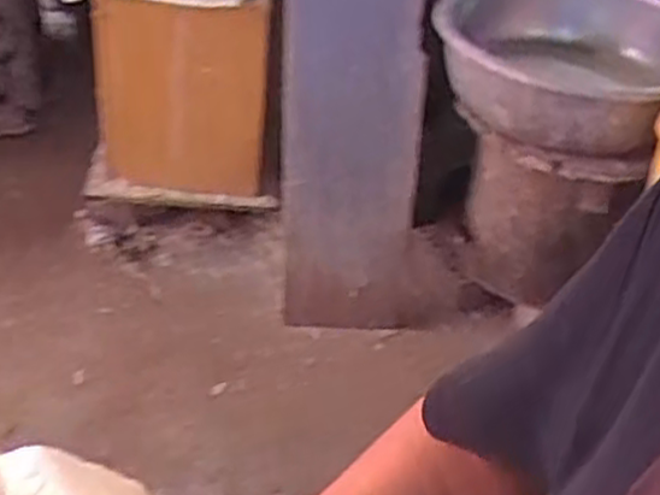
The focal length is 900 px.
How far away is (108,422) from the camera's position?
1.746 metres

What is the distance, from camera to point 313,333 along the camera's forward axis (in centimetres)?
198.9

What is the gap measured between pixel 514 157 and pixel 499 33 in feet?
0.923

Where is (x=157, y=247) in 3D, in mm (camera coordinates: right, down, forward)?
(-418, 0, 2179)

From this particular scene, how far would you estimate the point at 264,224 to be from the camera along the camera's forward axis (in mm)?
2204

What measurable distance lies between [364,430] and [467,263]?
450mm

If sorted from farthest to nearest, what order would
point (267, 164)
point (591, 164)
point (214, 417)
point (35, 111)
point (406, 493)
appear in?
point (35, 111), point (267, 164), point (214, 417), point (591, 164), point (406, 493)

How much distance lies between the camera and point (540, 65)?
1.740m

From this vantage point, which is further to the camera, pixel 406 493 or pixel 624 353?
pixel 406 493

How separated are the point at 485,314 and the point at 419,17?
66.6cm

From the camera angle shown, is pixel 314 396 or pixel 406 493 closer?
pixel 406 493

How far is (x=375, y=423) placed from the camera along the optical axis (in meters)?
1.909

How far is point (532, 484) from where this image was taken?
380 millimetres

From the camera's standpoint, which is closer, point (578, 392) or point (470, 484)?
point (578, 392)

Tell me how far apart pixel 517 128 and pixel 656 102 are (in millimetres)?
246

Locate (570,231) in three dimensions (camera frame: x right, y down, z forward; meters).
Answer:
(0.476, -0.031, 1.775)

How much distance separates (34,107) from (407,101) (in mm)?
943

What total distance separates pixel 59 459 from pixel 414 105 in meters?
1.431

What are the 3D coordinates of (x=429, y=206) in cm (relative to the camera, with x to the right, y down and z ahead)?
(22.1, -9.1, 200.0)

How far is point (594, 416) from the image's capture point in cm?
31.1

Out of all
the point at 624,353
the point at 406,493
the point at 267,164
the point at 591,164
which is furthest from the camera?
the point at 267,164

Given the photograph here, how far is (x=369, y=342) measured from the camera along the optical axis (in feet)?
6.578

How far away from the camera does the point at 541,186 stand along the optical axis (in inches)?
68.54
